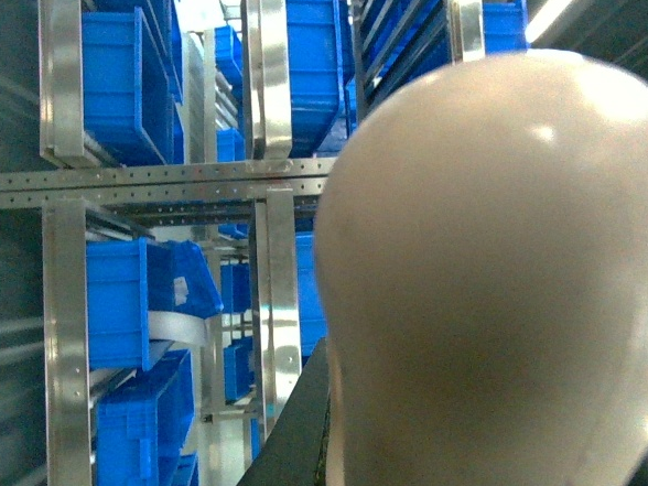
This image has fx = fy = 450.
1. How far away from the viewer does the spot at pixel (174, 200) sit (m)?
Approx. 1.263 meters
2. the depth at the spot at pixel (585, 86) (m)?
Approx. 0.052 meters
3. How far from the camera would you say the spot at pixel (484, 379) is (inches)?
Approx. 1.9 inches
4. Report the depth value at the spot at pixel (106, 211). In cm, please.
Approx. 129.4 centimeters
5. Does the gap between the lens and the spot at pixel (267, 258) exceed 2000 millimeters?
No
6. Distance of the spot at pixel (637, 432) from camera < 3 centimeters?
No
